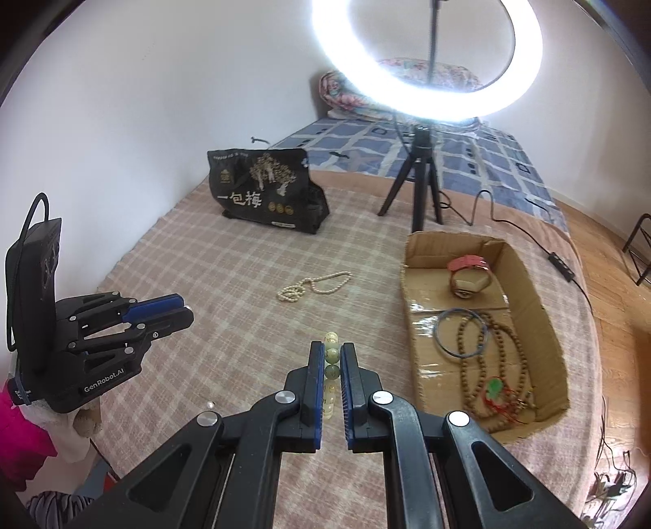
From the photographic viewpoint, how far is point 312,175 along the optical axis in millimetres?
579

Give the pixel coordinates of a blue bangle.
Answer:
(459,331)

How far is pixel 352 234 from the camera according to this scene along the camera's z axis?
1.378ft

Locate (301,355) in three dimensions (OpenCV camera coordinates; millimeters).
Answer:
(-31, 86, 288)

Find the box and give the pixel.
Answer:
(545, 325)

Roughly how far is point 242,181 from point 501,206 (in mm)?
557

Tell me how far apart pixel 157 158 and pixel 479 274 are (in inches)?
28.31

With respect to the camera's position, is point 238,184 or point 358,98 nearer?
point 238,184

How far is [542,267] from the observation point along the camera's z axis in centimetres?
33.2

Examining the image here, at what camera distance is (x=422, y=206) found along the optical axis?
1.085ft

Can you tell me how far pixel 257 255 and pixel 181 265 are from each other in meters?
0.157

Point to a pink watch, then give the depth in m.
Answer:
(468, 276), 0.301 m

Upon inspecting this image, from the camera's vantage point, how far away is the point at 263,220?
0.451 m

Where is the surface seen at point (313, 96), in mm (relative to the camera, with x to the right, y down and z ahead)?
(-66, -887, 951)

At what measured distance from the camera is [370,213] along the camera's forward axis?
456 millimetres

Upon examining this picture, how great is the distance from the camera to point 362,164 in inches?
24.73

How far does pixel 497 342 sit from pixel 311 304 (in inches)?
10.00

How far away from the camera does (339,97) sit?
0.901 m

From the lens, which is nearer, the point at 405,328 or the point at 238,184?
the point at 405,328

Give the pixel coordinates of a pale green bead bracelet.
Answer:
(332, 358)

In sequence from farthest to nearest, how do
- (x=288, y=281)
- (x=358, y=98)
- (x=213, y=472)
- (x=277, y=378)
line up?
(x=358, y=98) → (x=288, y=281) → (x=277, y=378) → (x=213, y=472)
